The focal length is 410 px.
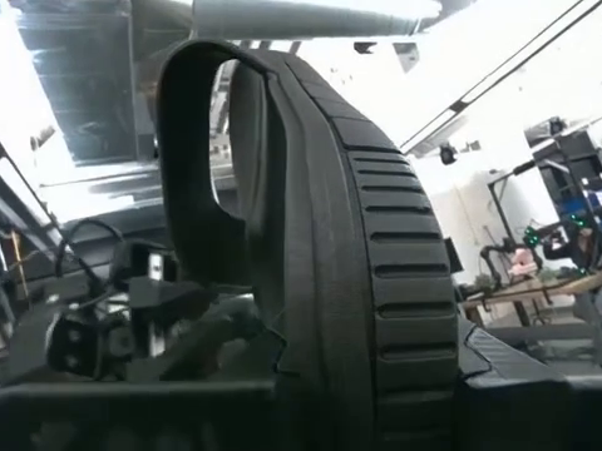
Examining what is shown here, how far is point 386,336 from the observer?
0.207 feet

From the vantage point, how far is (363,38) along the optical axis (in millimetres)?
2397

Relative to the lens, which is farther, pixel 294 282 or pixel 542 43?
pixel 542 43

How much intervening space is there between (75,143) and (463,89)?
269.0 cm

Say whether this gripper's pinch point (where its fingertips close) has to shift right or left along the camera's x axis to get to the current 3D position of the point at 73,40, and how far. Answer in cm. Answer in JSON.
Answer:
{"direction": "left", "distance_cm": 107.9}

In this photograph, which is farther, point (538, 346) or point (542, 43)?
point (538, 346)

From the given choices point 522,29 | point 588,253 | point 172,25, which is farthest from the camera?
point 588,253

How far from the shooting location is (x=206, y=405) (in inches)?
1.42

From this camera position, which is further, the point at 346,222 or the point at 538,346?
the point at 538,346

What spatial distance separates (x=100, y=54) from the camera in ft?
6.788

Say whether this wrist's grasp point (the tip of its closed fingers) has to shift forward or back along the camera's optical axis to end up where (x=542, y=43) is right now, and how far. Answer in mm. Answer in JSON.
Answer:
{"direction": "forward", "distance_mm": 2285}

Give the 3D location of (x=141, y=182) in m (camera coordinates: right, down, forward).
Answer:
(-1.462, -0.400, 3.855)

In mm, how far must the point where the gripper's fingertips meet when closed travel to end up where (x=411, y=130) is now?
3738

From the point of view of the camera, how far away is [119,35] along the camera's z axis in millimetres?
1973

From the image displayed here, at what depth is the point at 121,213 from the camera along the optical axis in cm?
436.7

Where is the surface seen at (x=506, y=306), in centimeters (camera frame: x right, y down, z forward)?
(185.5, 73.0, 357.2)

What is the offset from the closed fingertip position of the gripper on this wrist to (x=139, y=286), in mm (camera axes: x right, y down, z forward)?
(-133, 26, 194)

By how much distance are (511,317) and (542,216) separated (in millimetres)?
1136

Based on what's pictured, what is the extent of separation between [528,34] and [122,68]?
92.58 inches

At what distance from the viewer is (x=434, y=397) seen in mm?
61

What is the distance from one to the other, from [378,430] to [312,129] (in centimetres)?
5.6

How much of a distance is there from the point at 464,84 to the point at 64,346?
3.157 metres

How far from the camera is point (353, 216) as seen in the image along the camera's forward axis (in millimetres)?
72

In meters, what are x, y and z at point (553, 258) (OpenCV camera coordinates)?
(2.155, 0.283, 3.334)

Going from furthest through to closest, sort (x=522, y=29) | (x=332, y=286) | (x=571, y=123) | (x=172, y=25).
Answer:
(x=571, y=123), (x=522, y=29), (x=172, y=25), (x=332, y=286)

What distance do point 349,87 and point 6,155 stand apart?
2707 millimetres

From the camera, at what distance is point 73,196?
3786mm
